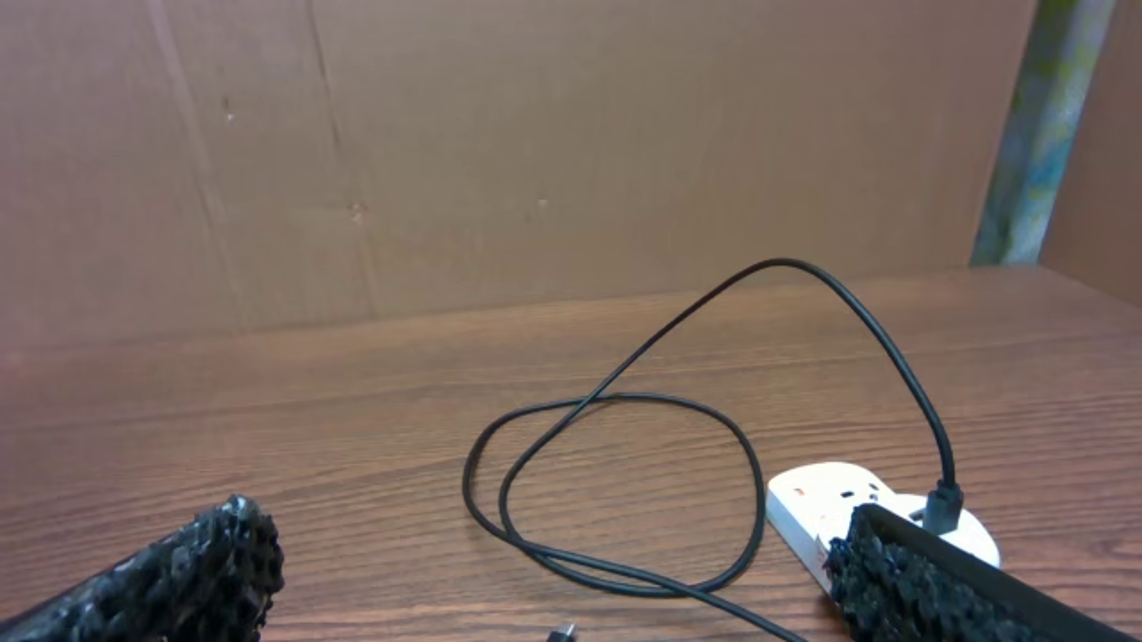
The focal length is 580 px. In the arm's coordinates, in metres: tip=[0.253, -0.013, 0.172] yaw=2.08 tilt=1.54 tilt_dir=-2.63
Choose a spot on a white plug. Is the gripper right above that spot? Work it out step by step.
White plug: at (814, 496)
Where the gripper would land: below the picture
Error right in the picture ~ 0.124 m
Error up in the picture ~ 0.171 m
Picture right, in the arm's axes = (cos(yaw), sin(yaw)) = (cos(2.08), sin(2.08)) = (-0.487, 0.873)
Picture up, in the arm's axes = (-sin(yaw), cos(yaw)) = (-0.873, -0.487)
Move = error right * picture right + error up * picture up = 0.124 * (-0.487, 0.873) + 0.171 * (-0.873, -0.487) = (-0.210, 0.025) m
Target = tip + move = (0.253, -0.013) + (-0.210, 0.025) = (0.043, 0.012) m
Length of the move = sqrt((-0.210)**2 + 0.025**2) = 0.211 m
Lined up (within 0.02 m)? 0.211 >= 0.02, so no
